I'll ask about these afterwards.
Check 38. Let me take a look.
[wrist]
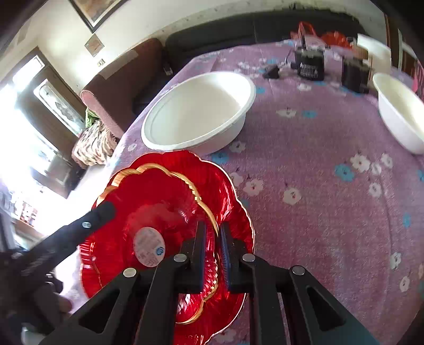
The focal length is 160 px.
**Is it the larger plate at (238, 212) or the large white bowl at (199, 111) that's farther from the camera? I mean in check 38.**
large white bowl

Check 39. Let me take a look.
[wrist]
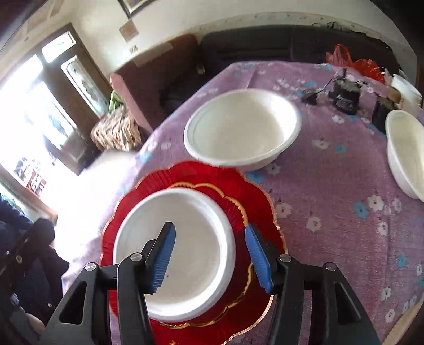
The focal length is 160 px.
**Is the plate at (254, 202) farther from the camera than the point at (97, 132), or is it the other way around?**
point at (97, 132)

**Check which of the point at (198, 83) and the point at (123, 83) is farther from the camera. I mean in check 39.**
point at (198, 83)

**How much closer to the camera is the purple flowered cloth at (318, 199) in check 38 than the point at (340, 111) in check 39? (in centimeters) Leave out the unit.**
8.4

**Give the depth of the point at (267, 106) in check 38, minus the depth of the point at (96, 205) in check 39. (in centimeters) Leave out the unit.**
-130.7

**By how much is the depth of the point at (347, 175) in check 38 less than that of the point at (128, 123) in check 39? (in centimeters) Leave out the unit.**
123.4

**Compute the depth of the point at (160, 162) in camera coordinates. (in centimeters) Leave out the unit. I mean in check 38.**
16.1

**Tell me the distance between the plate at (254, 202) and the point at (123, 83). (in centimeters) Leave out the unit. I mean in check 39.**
119.3

